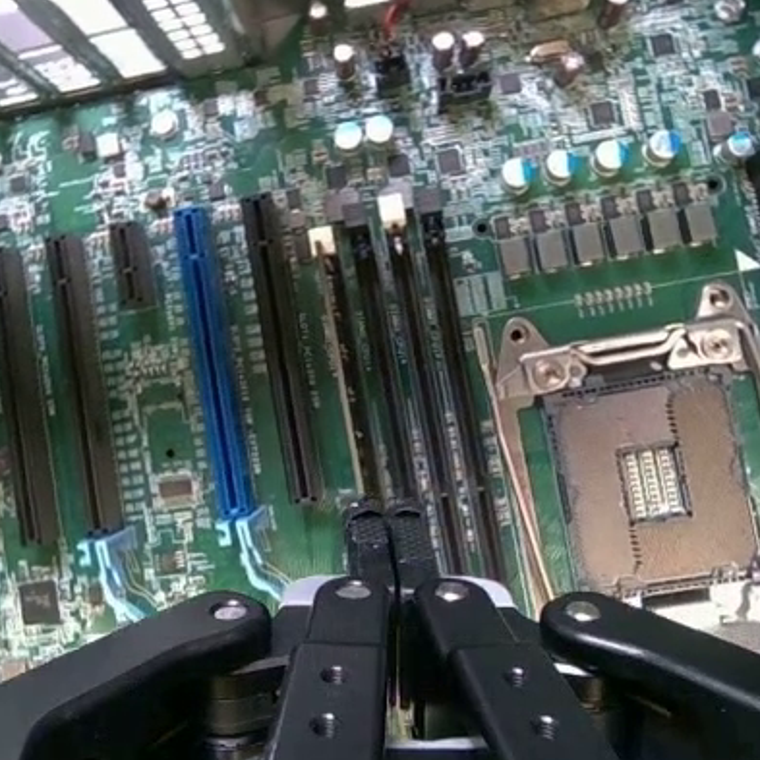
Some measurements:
Prompt: How far is the bare CPU socket at (656, 474) from where the picture was taken? Give it in centimetres. Round it. Number only.
Response: 21

Prompt: I'm curious how wide the bare CPU socket at (656, 474) is. Give it in centimetres. Round it. Number only.
Response: 5

Prompt: Distance between the ram at (341, 358) and the bare CPU socket at (656, 474) please
Give it in centimetres. Round it. Number only.
Response: 9

